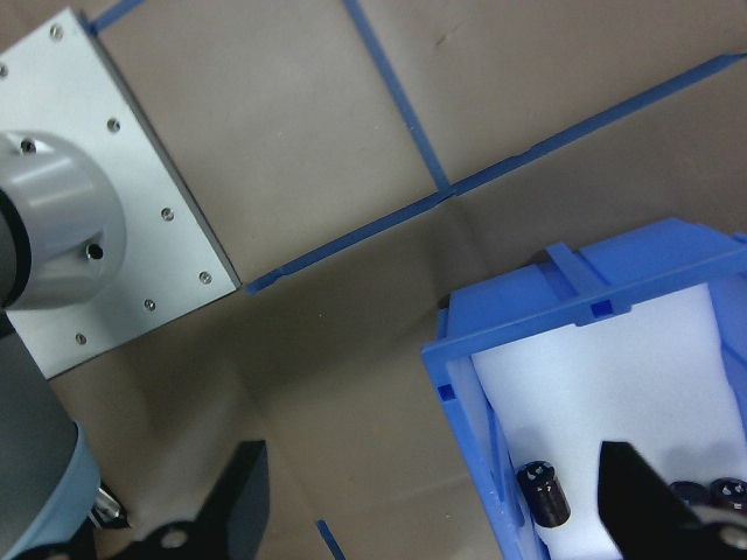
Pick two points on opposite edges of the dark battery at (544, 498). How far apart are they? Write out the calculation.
Actual span ~ 5.3 cm
Opposite edges: (531, 462), (556, 527)
Apparent span = sqrt((556 - 531)**2 + (527 - 462)**2) = 70 px
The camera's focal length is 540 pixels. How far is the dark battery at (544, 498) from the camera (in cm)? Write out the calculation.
Depth = focal length * actual span / apparent span = 540 * 5.3 / 70 = 40.9 cm
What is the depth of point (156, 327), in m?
0.483
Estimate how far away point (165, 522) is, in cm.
54.5
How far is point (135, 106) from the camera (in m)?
0.437
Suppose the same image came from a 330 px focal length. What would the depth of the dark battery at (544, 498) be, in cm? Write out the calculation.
Depth = focal length * actual span / apparent span = 330 * 5.3 / 70 = 25.0 cm
